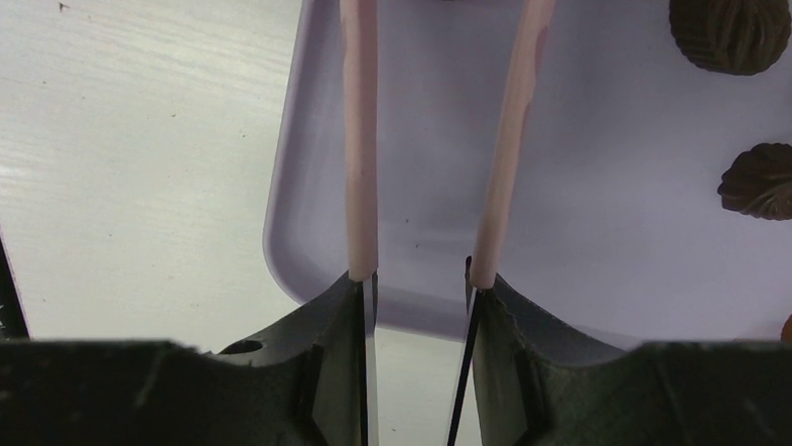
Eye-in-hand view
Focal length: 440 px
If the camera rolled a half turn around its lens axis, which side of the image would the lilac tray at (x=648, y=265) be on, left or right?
left
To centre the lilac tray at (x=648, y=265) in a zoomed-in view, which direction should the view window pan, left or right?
right
